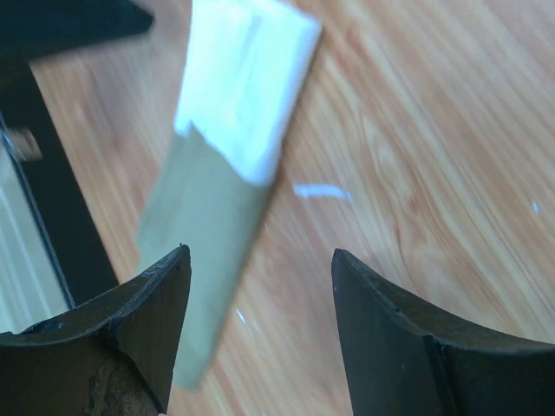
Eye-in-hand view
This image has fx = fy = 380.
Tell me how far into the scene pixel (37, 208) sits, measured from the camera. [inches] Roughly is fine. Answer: Estimated at 13 in.
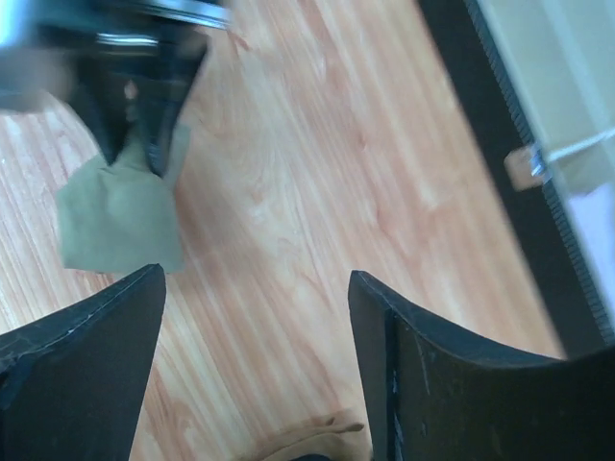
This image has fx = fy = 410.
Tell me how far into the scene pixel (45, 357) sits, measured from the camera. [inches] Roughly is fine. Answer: Estimated at 3 in.
